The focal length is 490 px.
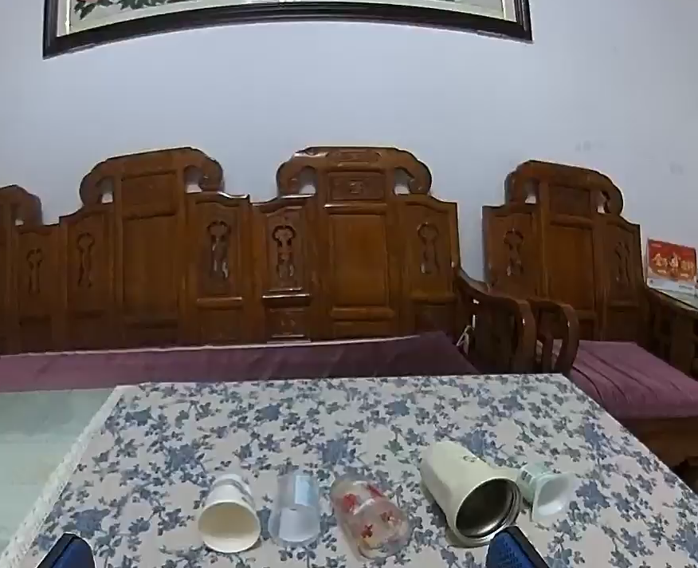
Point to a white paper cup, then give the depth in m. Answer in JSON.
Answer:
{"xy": [230, 515], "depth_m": 0.475}

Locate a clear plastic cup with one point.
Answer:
(296,510)

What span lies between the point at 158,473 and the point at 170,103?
4.513ft

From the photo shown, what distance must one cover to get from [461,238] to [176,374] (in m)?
1.08

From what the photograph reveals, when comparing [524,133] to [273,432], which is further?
[524,133]

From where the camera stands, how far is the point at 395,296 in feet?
5.44

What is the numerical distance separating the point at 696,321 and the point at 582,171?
27.14 inches

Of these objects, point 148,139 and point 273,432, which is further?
point 148,139

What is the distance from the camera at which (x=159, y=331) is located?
5.173 ft

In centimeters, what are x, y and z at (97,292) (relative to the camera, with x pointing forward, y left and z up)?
(156.7, 87.5, 0.3)

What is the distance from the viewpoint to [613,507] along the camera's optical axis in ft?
1.84

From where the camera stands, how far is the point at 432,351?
4.883ft

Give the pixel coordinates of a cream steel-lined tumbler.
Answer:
(468,502)

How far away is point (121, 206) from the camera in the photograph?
1.58 meters

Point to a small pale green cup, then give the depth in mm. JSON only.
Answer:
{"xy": [547, 488], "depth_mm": 558}

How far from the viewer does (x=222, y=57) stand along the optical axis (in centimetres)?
157.2

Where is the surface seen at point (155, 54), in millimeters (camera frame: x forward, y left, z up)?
(1543, 649, 866)

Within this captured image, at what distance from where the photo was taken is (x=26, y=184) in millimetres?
1559

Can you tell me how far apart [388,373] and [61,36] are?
170.2 centimetres

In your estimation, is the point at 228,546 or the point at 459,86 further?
the point at 459,86

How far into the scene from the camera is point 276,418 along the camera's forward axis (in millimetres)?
807
